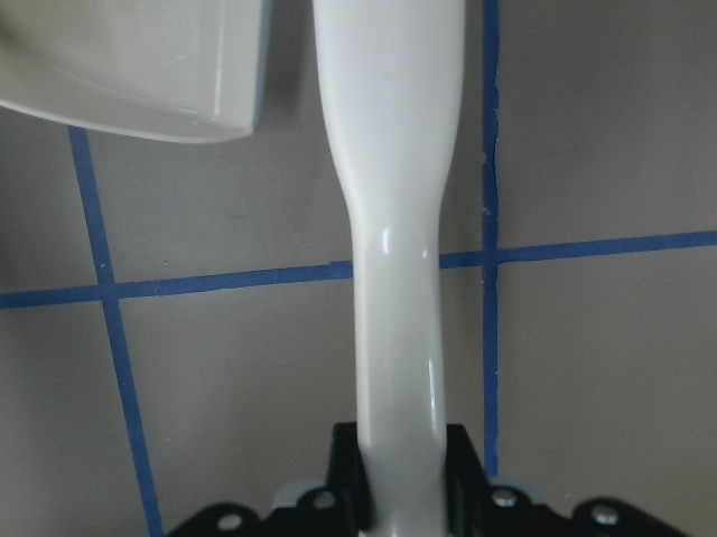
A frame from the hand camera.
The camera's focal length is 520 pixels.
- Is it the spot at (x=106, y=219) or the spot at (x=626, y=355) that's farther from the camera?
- Farther: the spot at (x=626, y=355)
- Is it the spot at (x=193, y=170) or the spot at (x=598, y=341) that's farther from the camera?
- Farther: the spot at (x=598, y=341)
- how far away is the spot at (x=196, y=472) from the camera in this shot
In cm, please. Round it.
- Roughly 36cm from the viewpoint.
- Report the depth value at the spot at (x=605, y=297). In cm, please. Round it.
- I'd estimate 35cm.
